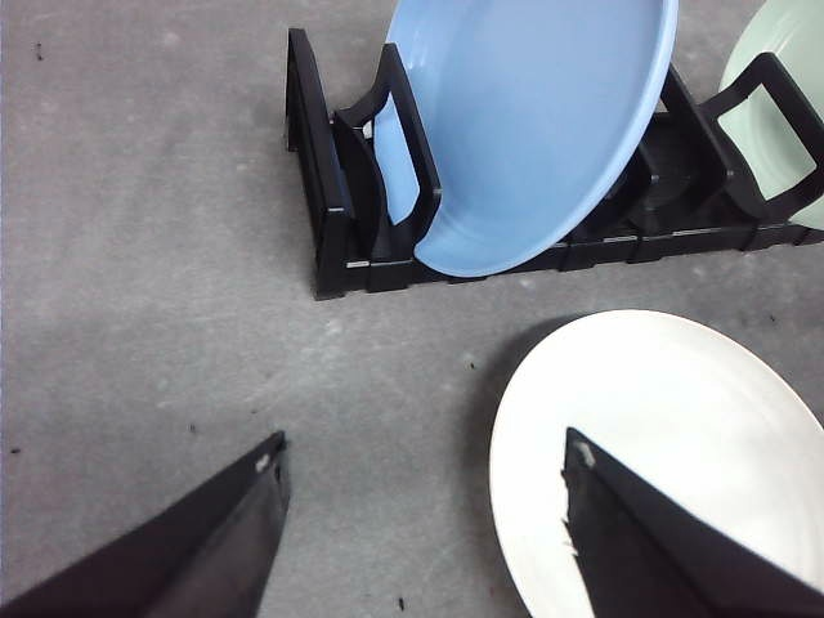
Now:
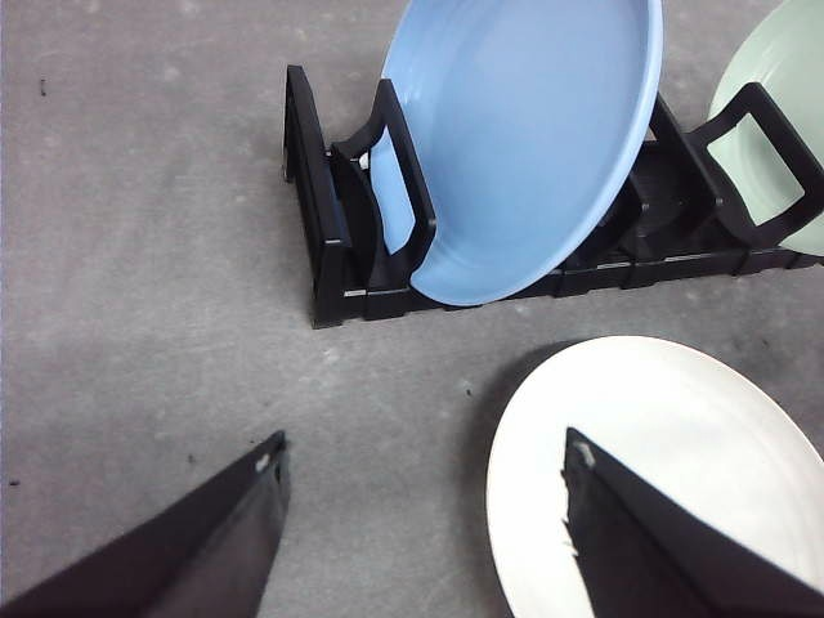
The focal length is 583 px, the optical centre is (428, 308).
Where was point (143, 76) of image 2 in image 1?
[142, 41]
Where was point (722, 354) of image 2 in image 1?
[729, 330]
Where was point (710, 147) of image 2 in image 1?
[720, 119]
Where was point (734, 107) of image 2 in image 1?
[746, 78]
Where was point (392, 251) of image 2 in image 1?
[395, 222]
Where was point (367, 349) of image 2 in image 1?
[370, 321]
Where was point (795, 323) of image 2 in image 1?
[802, 300]
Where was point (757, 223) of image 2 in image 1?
[767, 198]
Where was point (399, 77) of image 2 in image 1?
[404, 42]
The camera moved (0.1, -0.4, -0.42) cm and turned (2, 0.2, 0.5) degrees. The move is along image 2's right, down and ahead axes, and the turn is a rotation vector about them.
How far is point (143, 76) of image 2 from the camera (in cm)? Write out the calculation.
Match in image 1: (142, 41)
Lens distortion: small
Corrected for the turn = (142, 41) rotated by (-2, -0.2, -0.5) degrees = (142, 67)
Shift in y = 67 - 76 = -9 px, too small to triangulate
Depth by eye: about 39.6 cm
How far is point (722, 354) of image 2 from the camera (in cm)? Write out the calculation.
Match in image 1: (729, 330)
Lens distortion: small
Corrected for the turn = (729, 330) rotated by (-2, -0.2, -0.5) degrees = (727, 348)
Shift in y = 348 - 354 = -6 px, too small to triangulate
Depth by eye: about 38.7 cm
